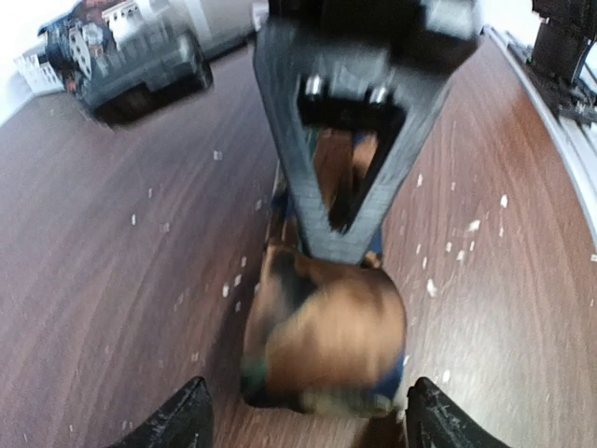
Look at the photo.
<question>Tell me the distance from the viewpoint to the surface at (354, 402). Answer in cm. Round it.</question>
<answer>8</answer>
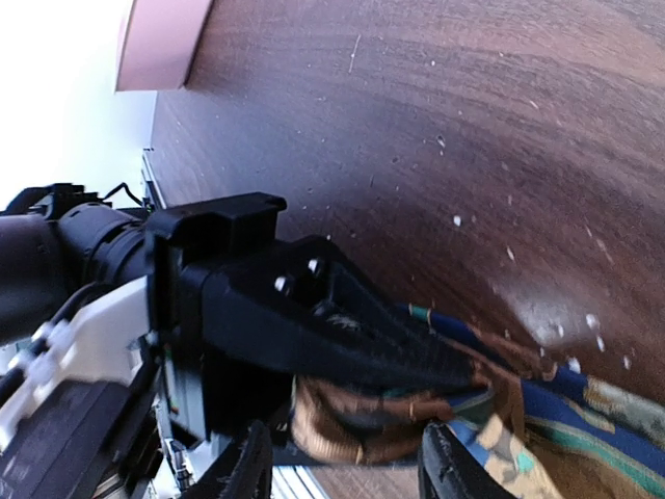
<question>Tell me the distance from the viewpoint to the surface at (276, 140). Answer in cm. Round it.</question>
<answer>20</answer>
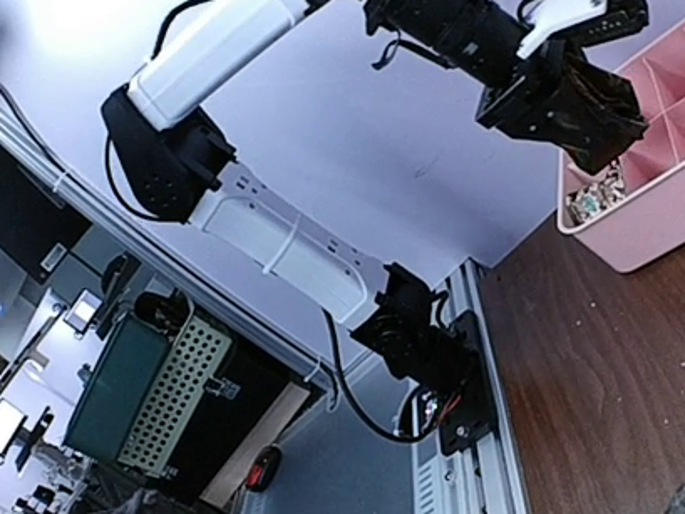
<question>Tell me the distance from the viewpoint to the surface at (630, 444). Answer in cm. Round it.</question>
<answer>37</answer>
